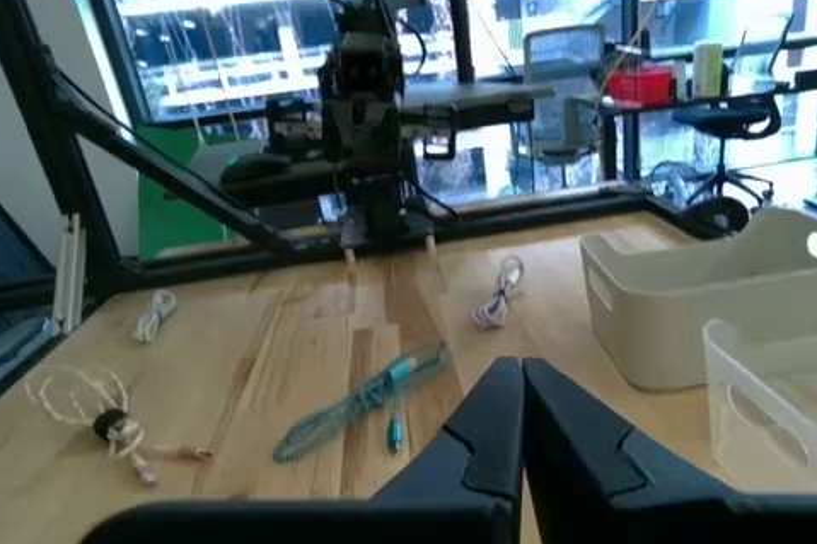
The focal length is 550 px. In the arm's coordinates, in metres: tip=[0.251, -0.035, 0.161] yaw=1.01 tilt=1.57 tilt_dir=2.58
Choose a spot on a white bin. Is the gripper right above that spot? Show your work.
White bin: pixel (814, 294)
Where the gripper would land: below the picture
Error right in the picture ≈ 0.203 m
Error up in the picture ≈ 0.242 m
Picture right, in the arm's axes = (cos(yaw), sin(yaw)) = (cos(1.01), sin(1.01)) = (0.532, 0.847)
Picture up, in the arm's axes = (-sin(yaw), cos(yaw)) = (-0.847, 0.532)
Move = error right × picture right + error up × picture up = 0.203 × (0.532, 0.847) + 0.242 × (-0.847, 0.532) = (-0.097, 0.301) m
New position = tip + move = (0.251, -0.035) + (-0.097, 0.301) = (0.154, 0.266) m
Length of the move = √((-0.097)² + 0.301²) = 0.316 m
Lined up (within 0.02 m)? 0.316 ≥ 0.02, so no
